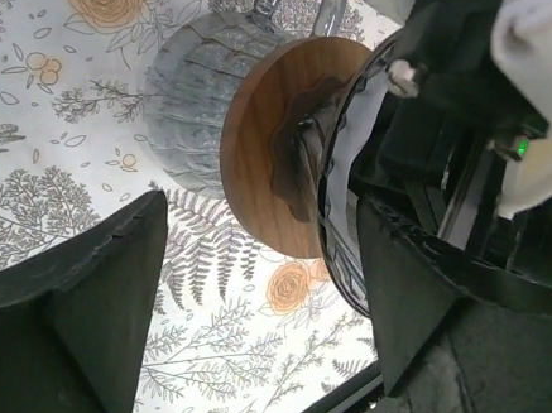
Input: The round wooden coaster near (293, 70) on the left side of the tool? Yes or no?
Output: No
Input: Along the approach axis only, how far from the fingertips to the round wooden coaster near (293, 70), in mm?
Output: 69 millimetres
